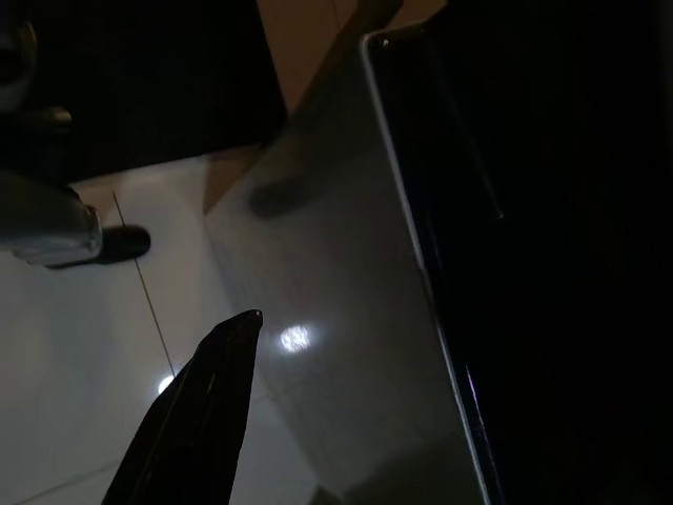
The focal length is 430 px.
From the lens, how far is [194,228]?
0.712 meters

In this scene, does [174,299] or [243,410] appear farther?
[174,299]

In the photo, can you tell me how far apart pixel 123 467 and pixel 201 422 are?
1.5 centimetres

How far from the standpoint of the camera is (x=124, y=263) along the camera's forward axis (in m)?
0.675

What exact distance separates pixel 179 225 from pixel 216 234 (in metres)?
0.165

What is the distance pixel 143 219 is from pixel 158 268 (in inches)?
3.25

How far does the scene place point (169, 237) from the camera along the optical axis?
692 mm

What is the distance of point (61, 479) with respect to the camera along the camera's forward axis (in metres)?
0.639

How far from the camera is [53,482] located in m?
0.635

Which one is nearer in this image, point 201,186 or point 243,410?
point 243,410

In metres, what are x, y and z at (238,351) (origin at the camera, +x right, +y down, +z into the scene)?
(-0.022, 0.023, 0.091)

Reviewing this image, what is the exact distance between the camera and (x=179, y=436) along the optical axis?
2.68 inches

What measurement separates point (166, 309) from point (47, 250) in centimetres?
24.9

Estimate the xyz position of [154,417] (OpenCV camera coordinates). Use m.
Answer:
(-0.034, 0.031, 0.077)

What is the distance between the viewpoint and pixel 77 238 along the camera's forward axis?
463 mm

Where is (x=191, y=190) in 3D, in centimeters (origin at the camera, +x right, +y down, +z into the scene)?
(-24.5, -9.1, 70.6)

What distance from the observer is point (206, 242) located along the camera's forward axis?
0.711 m

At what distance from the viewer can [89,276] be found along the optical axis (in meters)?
0.648

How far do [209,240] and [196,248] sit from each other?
0.130ft
